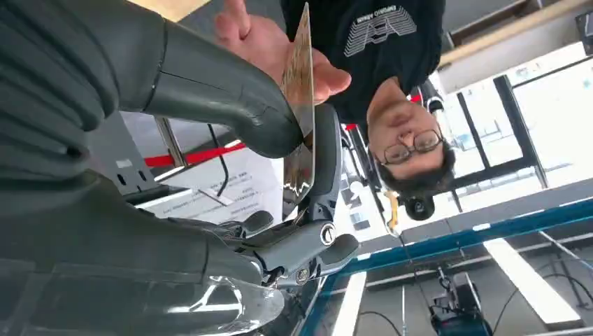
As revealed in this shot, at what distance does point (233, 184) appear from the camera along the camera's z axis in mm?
5885

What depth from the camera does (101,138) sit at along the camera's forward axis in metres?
1.148

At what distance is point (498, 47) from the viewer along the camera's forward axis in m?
2.216

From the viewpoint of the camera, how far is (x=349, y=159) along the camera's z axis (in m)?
1.980

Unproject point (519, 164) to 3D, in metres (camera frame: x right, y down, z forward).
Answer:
(3.069, -0.084, 4.143)

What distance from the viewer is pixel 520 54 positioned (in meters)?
2.189

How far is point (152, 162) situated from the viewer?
1443 mm

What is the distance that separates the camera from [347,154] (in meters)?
1.977

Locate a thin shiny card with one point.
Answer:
[301, 84]

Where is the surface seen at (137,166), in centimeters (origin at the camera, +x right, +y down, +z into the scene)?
(-64.8, -1.3, 122.2)

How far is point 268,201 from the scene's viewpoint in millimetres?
5771
